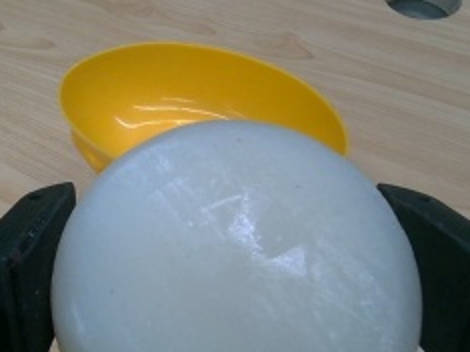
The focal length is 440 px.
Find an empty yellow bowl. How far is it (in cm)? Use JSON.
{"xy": [165, 91], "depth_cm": 21.7}
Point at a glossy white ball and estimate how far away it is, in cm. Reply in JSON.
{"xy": [235, 287], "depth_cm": 6.6}
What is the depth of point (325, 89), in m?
0.259
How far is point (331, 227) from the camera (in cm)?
7.0
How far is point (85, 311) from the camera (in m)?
0.070
